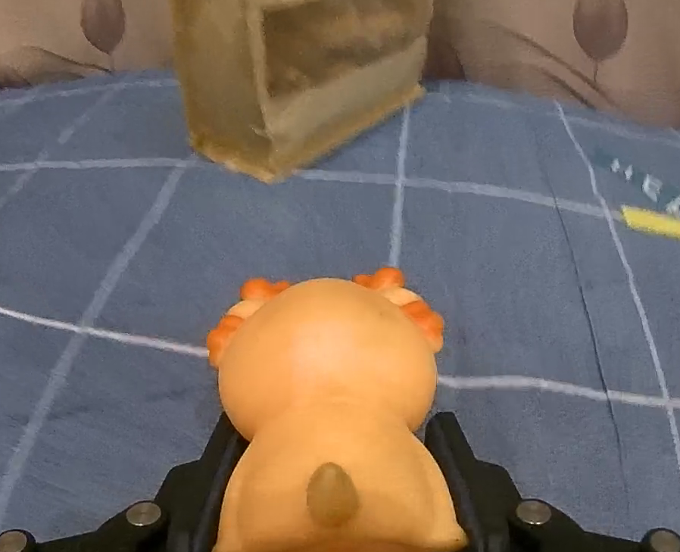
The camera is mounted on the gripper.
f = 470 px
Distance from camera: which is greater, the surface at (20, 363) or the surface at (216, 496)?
the surface at (20, 363)

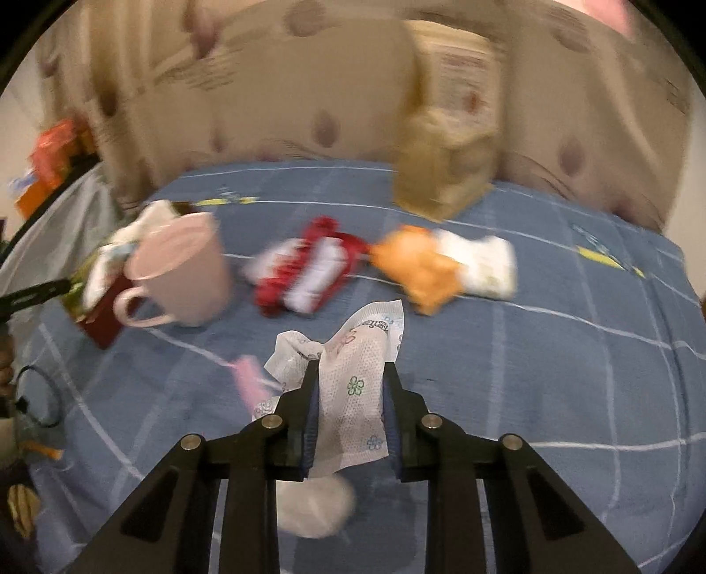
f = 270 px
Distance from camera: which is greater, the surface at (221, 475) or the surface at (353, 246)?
the surface at (353, 246)

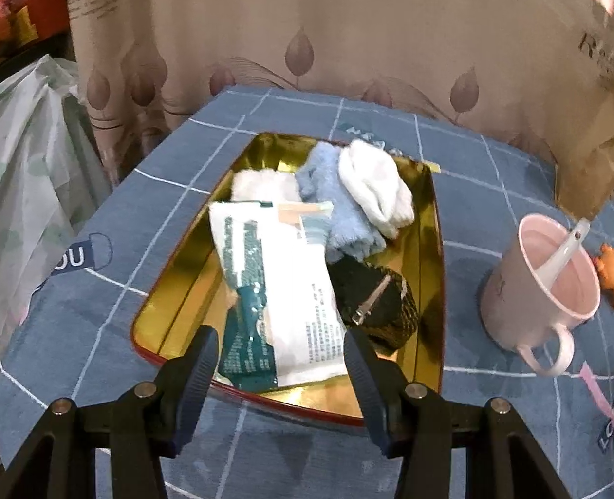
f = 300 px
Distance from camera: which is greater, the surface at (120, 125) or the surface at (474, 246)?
the surface at (120, 125)

